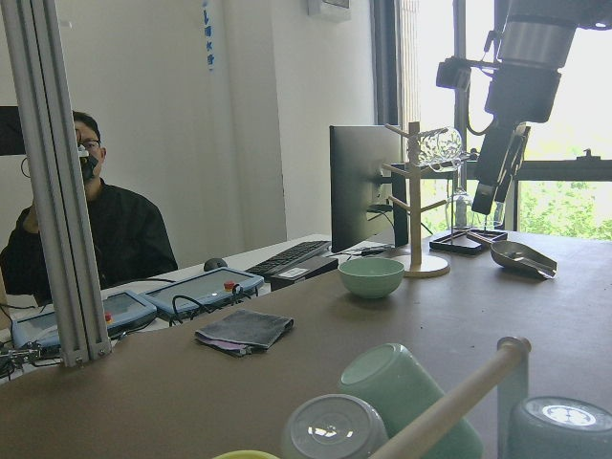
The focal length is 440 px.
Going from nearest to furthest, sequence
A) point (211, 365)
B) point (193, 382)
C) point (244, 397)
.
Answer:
point (244, 397)
point (193, 382)
point (211, 365)

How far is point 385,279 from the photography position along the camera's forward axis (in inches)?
34.91

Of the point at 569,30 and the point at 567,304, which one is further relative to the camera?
the point at 567,304

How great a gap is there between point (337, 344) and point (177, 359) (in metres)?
0.261

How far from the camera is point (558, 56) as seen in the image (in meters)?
0.424

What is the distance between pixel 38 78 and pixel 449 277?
87.0 cm

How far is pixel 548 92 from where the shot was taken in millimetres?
437

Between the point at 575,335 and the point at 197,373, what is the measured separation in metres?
0.595

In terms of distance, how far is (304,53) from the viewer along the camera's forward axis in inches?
101.62

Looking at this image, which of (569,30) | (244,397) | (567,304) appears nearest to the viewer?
(569,30)

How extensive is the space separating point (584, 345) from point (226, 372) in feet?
1.784

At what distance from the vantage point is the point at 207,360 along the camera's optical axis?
2.346 feet

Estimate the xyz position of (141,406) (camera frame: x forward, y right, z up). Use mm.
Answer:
(591, -220, -233)

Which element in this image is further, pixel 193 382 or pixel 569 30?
pixel 193 382

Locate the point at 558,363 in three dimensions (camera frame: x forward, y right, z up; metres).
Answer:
(0.622, 0.354, -0.185)

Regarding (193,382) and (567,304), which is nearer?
(193,382)

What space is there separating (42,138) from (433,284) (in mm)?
788

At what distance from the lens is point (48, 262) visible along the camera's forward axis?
62.7cm

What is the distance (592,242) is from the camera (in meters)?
1.233

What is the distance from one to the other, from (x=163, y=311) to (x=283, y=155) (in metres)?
1.634

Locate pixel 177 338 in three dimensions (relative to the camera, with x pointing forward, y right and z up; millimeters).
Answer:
(804, -233, -192)

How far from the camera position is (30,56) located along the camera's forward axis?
57.8 cm

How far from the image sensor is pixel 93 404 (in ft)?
1.966
